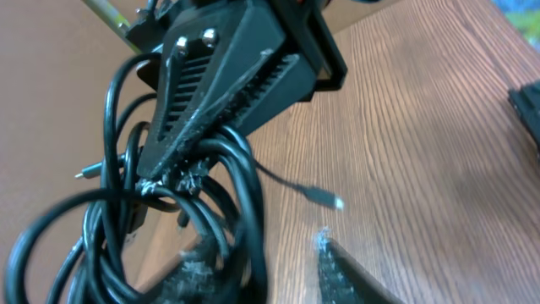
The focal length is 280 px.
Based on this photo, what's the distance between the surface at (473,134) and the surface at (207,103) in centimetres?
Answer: 41.9
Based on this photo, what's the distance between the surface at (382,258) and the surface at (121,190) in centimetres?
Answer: 34.4
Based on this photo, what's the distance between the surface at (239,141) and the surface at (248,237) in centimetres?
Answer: 3.4
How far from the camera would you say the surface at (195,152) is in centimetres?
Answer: 10.3
